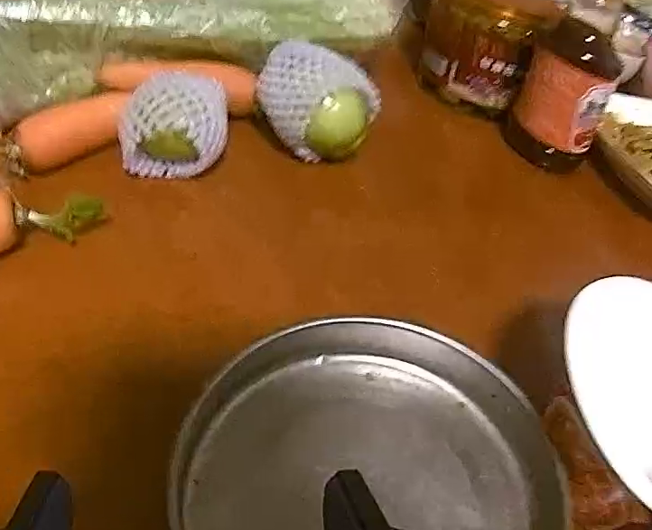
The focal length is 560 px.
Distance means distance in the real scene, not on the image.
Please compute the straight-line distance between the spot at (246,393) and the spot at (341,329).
1.7 inches

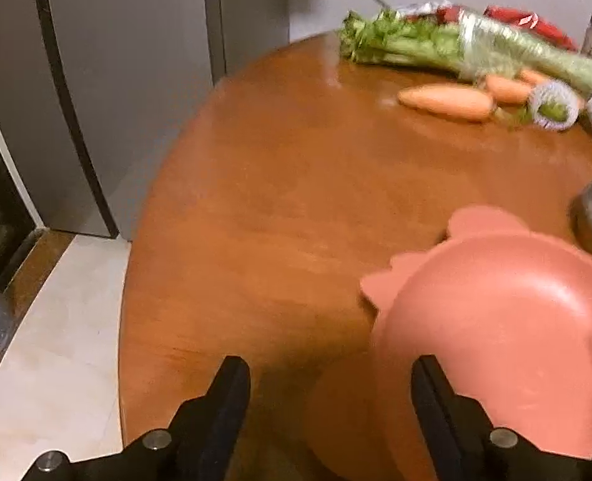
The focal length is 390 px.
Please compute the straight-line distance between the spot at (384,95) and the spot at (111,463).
14.7 inches

